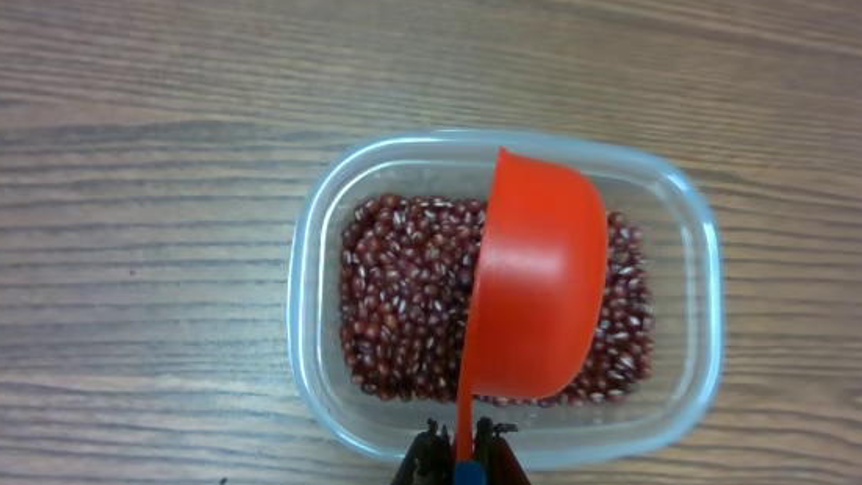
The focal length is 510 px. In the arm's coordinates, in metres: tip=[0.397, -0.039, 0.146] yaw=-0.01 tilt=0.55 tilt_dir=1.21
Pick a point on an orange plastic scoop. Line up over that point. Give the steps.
Orange plastic scoop: pixel (545, 246)
Going straight down, the gripper lands at: (417, 381)
Error right in the image ≈ 0.020 m
Error up in the image ≈ 0.043 m
Image right, in the arm's axes = (cos(yaw), sin(yaw)) = (cos(-0.01), sin(-0.01)) = (1.000, -0.010)
Image up, in the arm's axes = (-sin(yaw), cos(yaw)) = (0.010, 1.000)
Move = error right × image right + error up × image up = 0.020 × (1.000, -0.010) + 0.043 × (0.010, 1.000) = (0.020, 0.043) m
Target = tip + move = (0.397, -0.039) + (0.020, 0.043) = (0.417, 0.004) m
Length of the move = √(0.020² + 0.043²) = 0.047 m
Lined up to begin with (within 0.02 m)? 0.047 ≥ 0.02, so no
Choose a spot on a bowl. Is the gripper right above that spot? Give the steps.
Bowl: pixel (437, 161)
Going straight down, the gripper lands at: (417, 381)
Error right in the image ≈ 0.002 m
Error up in the image ≈ 0.084 m
Image right, in the arm's axes = (cos(yaw), sin(yaw)) = (cos(-0.01), sin(-0.01)) = (1.000, -0.010)
Image up, in the arm's axes = (-sin(yaw), cos(yaw)) = (0.010, 1.000)
Move = error right × image right + error up × image up = 0.002 × (1.000, -0.010) + 0.084 × (0.010, 1.000) = (0.003, 0.084) m
Target = tip + move = (0.397, -0.039) + (0.003, 0.084) = (0.400, 0.045) m
Length of the move = √(0.003² + 0.084²) = 0.084 m
Lined up (within 0.02 m)? 0.084 ≥ 0.02, so no
